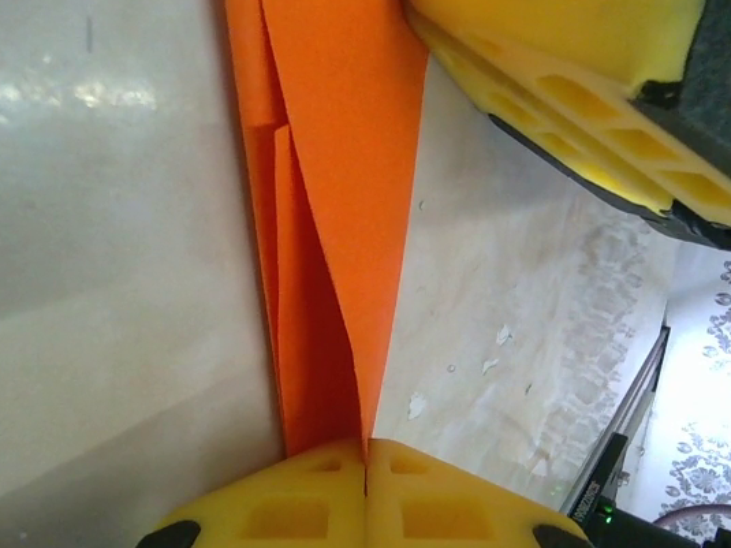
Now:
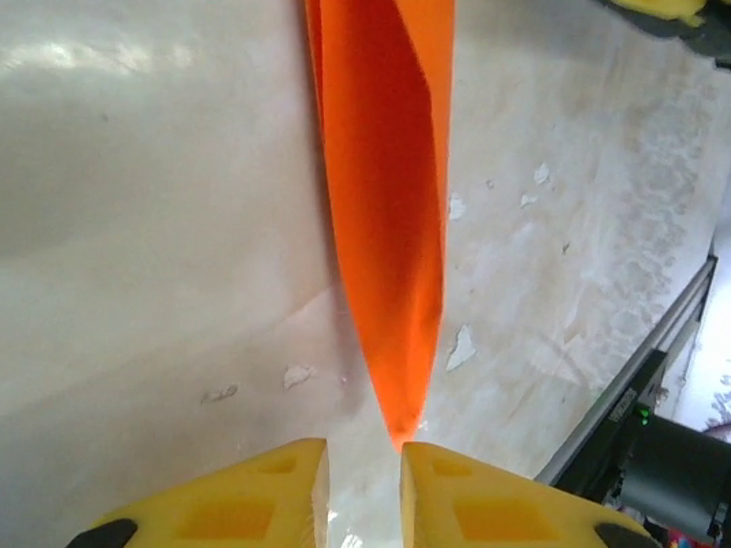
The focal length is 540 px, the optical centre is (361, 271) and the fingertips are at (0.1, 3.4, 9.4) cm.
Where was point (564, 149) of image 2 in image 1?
[526, 302]
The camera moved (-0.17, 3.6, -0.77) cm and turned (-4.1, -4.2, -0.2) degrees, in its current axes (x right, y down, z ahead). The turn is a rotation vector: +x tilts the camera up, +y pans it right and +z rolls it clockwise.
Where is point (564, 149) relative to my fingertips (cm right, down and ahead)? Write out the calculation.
In image 1: (526, 302)
Lens distortion: small
With the camera's turn undone = (526, 302) rotated by (4.1, 4.2, 0.2) degrees = (570, 264)
Shift in y = 264 - 149 = 115 px
Pixels from centre = 264 - 271 = -7 px
Depth = (focal length * move down - pixels from centre * move ahead) / shift = (540 * 3.6 - (-7) * (-0.77)) / 115 = (1944 - 5.39) / 115 = 1938.61 / 115 = 16.9 cm
Right of the camera = (x - centre x) * depth / focal length = (564 - 361) * 16.9 / 540 = 6.4 cm
Down from the camera = (y - centre y) * depth / focal length = (149 - 271) * 16.9 / 540 = -3.8 cm
Offset = (right, down, depth) - fingertips = (6.4, -3.8, 16.9) - (0.1, 3.4, 9.4) = (6.3, -7.2, 7.5) cm
Would closing now pinch that exact spot? no
